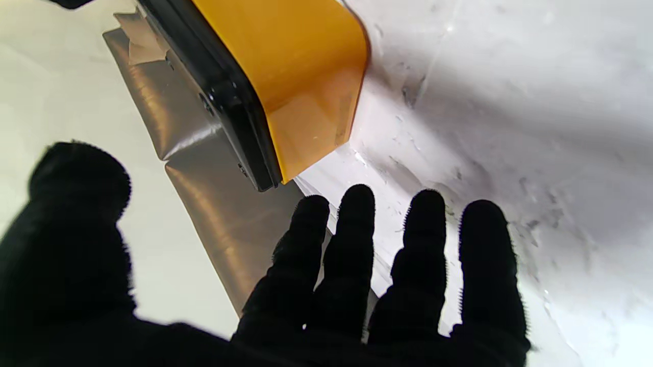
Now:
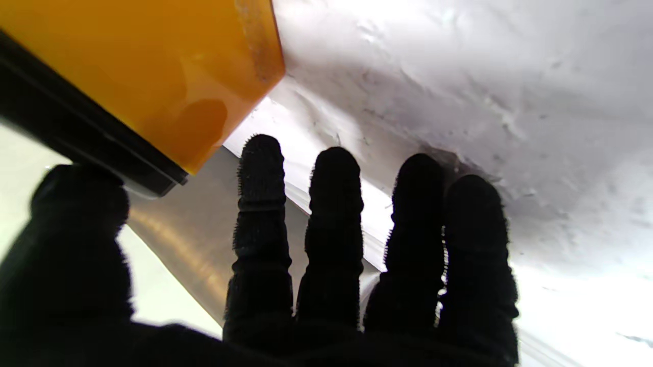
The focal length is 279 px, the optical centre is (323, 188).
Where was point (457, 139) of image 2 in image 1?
[434, 187]
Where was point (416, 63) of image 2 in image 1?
[420, 143]
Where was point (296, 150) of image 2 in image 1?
[334, 166]
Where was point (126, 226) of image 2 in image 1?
[173, 187]
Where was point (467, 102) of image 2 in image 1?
[440, 169]
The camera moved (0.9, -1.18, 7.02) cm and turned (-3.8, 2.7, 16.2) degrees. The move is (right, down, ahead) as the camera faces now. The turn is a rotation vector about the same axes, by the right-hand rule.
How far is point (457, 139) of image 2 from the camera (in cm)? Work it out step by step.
Match in image 1: (434, 187)
Lens distortion: small
Corrected for the turn = (434, 187) rotated by (3.8, -2.7, -16.2) degrees = (413, 140)
Parallax in x = 413 − 457 = -44 px
Pixels from centre = 413 − 323 = 90 px
Depth = (focal length × move right − pixels from centre × move ahead) ÷ parallax = (279 × 0.9 − 90 × 7.02) ÷ (-44) = (251.1 − 631.8) ÷ (-44) = -380.7 ÷ (-44) = 8.7 cm
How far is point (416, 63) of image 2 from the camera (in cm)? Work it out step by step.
Match in image 1: (420, 143)
Lens distortion: small
Corrected for the turn = (420, 143) rotated by (3.8, -2.7, -16.2) degrees = (388, 101)
Parallax in y = 101 − 63 = 38 px
Pixels from centre = 101 − 188 = -87 px
Depth = (focal length × move down − pixels from centre × move ahead) ÷ parallax = (279 × (-1.18) − (-87) × 7.02) ÷ 38 = (-329.22 − (-610.74)) ÷ 38 = 281.52 ÷ 38 = 7.4 cm
